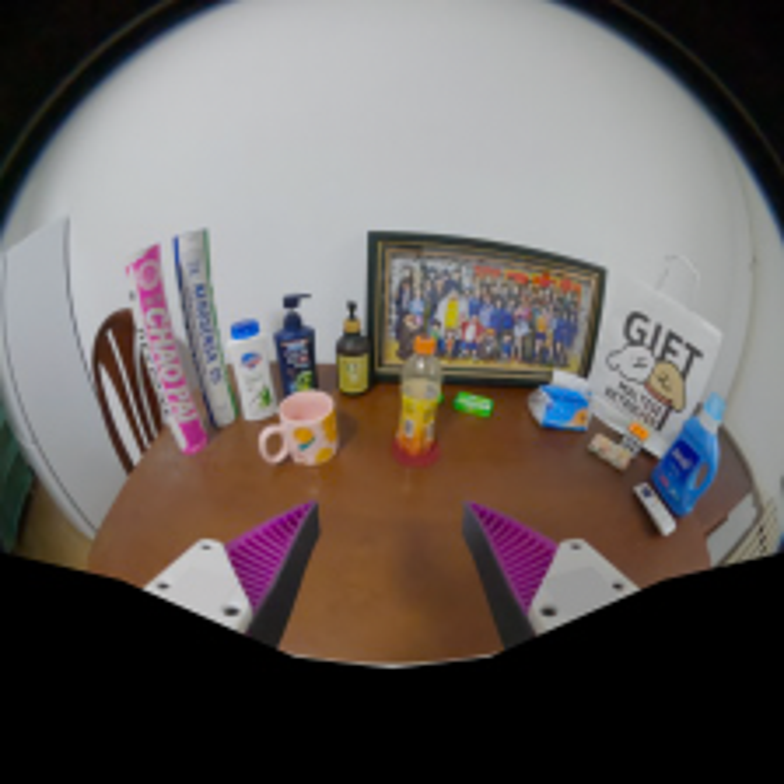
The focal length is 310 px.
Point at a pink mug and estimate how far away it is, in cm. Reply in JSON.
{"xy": [313, 442], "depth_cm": 47.9}
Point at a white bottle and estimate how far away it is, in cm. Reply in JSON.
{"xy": [250, 351], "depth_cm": 52.0}
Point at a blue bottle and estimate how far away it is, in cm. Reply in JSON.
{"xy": [295, 344], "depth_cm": 55.3}
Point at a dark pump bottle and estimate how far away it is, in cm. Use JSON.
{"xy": [351, 348], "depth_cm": 62.6}
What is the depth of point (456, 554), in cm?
36.9
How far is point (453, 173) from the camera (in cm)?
58.0
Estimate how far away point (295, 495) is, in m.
0.447
